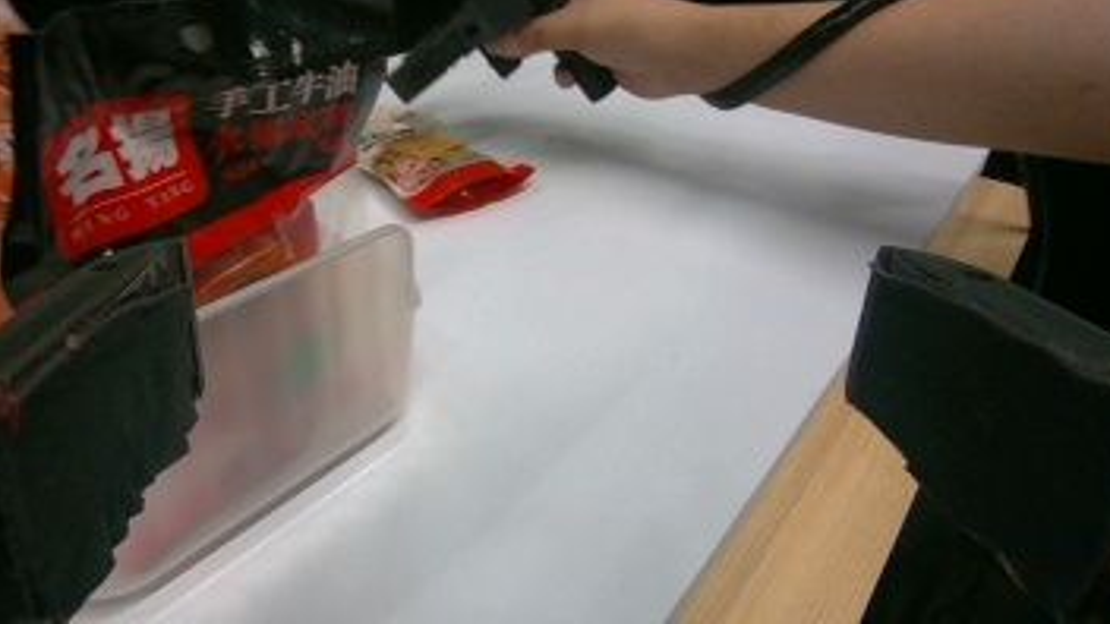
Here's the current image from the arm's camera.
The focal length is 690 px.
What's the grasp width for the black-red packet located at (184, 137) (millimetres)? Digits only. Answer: 66
